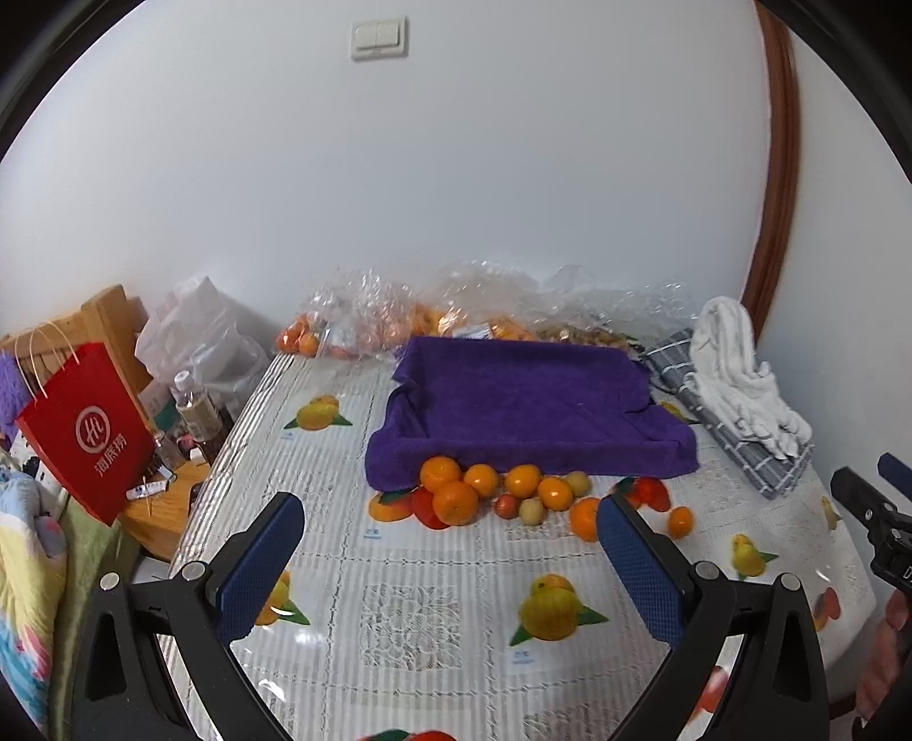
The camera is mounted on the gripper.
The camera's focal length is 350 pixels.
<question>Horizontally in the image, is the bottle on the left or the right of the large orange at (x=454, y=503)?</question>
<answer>Left.</answer>
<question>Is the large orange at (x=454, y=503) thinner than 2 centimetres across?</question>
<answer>No.</answer>
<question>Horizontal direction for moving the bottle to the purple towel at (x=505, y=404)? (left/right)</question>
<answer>Right.</answer>
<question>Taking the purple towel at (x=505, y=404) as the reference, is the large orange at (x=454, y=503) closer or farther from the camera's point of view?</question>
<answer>Closer.</answer>
